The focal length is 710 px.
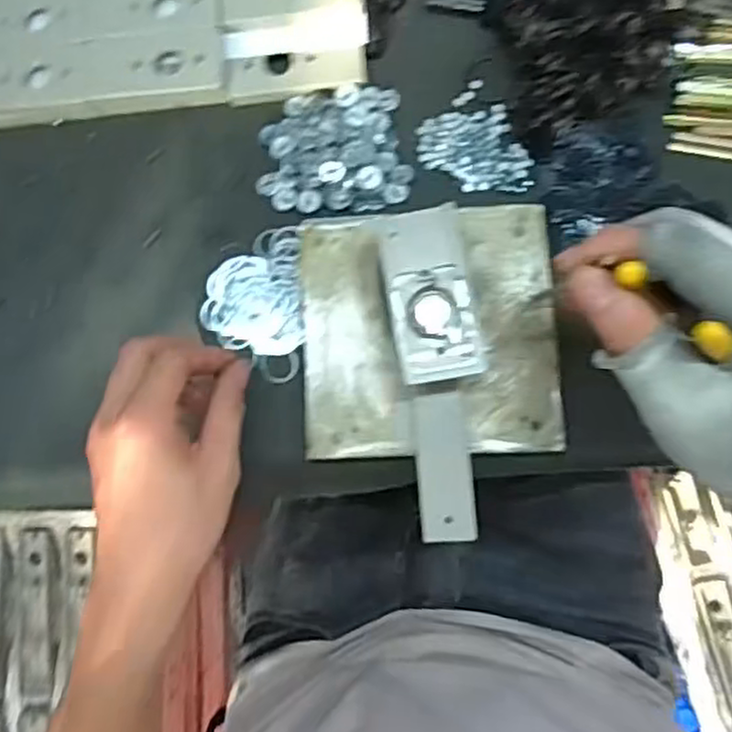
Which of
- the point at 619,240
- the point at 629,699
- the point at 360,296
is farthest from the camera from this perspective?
the point at 629,699

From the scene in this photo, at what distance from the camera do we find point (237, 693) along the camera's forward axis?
1.857 ft

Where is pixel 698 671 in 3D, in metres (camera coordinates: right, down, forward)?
(0.358, 0.330, 0.856)

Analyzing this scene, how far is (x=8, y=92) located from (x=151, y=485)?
0.991 feet

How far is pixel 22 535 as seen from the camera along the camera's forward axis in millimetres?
680

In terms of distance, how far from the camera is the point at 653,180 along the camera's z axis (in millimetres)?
449

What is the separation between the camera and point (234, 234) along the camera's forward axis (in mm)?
471

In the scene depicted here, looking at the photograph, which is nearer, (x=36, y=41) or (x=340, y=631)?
(x=36, y=41)

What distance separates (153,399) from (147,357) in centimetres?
3.6

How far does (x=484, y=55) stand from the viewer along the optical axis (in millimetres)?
466

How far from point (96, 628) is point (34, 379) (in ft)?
0.615

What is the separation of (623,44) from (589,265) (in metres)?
0.238

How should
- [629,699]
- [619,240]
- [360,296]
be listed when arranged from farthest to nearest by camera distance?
[629,699] → [360,296] → [619,240]

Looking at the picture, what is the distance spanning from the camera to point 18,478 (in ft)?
1.546

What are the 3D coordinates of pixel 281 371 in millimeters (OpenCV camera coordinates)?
(-57, 2, 463)

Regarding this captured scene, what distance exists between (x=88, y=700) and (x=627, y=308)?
1.060ft

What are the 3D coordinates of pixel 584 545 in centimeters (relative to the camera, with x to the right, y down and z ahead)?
(15.9, 13.1, 56.7)

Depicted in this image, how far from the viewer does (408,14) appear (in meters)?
0.466

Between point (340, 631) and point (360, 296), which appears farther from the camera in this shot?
point (340, 631)

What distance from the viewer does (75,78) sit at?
45.4 cm

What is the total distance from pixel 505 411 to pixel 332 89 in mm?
238

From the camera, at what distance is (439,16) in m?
0.466
